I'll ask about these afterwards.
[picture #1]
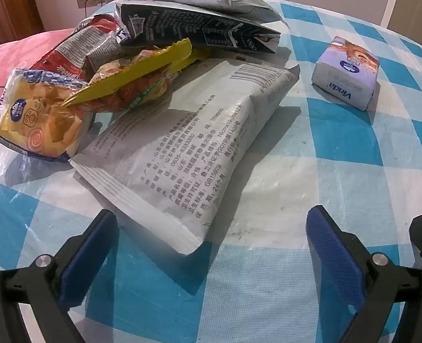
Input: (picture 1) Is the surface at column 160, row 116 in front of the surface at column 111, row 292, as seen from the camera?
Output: nope
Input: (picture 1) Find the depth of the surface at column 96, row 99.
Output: The surface at column 96, row 99 sits about 116 millimeters away.
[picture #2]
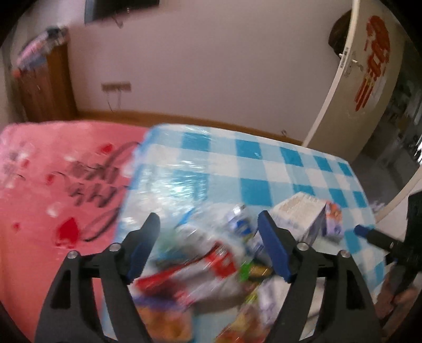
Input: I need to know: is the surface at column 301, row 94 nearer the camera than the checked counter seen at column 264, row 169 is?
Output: nope
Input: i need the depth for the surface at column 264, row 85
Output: Roughly 1086 millimeters.
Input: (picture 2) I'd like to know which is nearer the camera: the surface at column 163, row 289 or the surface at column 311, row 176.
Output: That's the surface at column 163, row 289.
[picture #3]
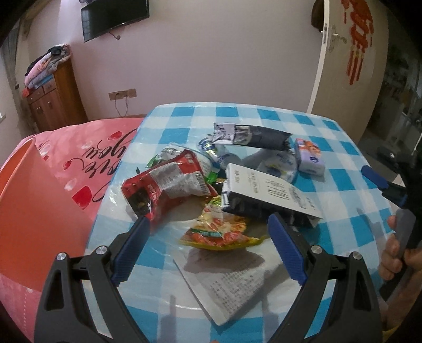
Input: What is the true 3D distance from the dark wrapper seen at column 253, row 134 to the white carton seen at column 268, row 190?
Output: roughly 75 millimeters
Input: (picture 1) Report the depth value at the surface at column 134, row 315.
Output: About 90 millimeters from the camera.
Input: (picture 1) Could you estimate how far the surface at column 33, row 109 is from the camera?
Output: I'd say 118 millimeters.
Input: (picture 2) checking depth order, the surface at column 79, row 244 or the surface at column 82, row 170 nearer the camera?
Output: The surface at column 79, row 244, it seems.
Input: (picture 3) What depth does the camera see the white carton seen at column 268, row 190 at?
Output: 163 millimeters, roughly.
